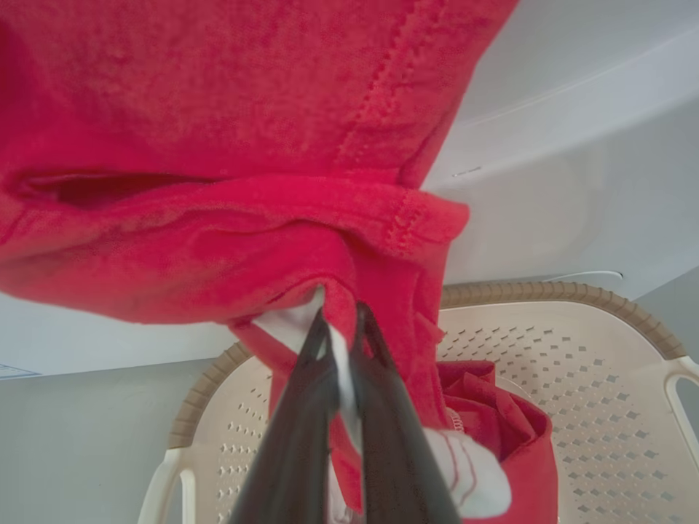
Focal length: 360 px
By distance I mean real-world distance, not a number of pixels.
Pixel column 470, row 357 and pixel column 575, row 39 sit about 24 cm from each other.
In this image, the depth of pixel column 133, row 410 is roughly 31 cm.
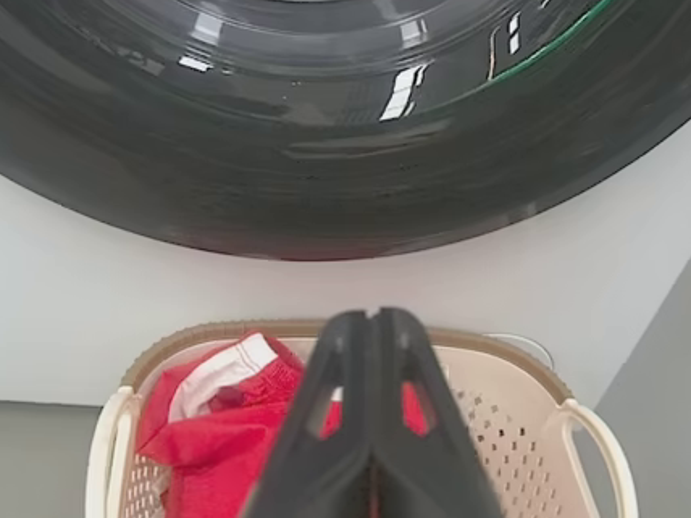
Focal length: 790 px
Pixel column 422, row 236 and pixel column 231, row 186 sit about 12 cm from each other.
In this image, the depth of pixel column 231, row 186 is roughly 45 cm.
